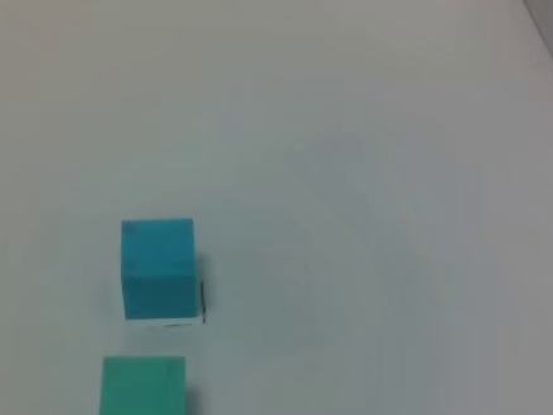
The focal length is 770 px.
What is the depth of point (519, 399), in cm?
41.6
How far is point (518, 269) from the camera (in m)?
0.47
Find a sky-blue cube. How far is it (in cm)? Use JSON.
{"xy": [158, 253], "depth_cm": 41.6}
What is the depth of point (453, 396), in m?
0.42
